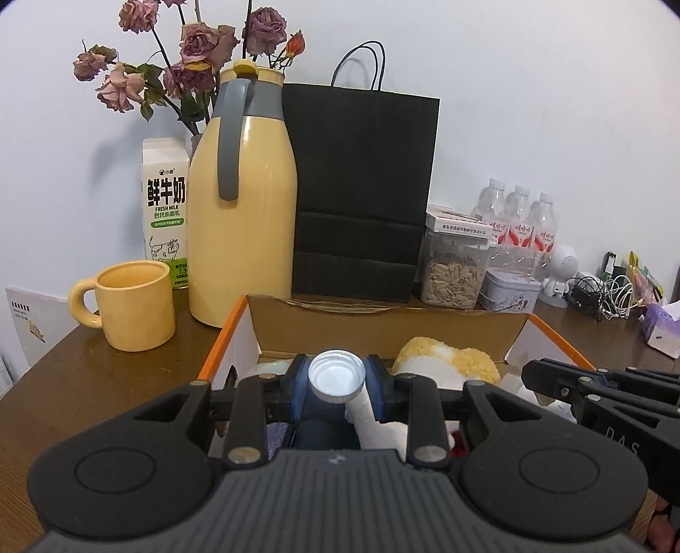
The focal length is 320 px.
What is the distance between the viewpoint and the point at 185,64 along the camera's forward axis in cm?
29.6

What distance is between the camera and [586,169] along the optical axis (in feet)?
1.736

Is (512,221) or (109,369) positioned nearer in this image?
(109,369)

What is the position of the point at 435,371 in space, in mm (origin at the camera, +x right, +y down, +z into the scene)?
(70, 62, 213)

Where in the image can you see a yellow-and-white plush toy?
(446, 362)

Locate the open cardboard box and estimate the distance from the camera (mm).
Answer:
(383, 330), 323 mm

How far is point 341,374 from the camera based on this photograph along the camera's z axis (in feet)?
0.433

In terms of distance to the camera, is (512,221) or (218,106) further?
(512,221)

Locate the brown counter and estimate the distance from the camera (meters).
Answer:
(85,383), 0.230 meters

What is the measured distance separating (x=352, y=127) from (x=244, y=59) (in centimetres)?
21.1

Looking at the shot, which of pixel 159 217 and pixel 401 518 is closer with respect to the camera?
pixel 401 518

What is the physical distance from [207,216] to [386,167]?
26.5 centimetres

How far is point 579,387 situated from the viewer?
0.119 m

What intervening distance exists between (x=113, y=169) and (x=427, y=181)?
639mm

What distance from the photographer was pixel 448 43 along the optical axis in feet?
1.481

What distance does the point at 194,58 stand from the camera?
11.55 inches

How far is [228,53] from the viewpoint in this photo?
32.1cm

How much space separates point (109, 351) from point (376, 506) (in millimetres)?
360

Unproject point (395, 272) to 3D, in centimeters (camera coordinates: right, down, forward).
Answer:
(9.1, -1.9, 49.0)

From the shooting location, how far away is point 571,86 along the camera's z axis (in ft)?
1.505
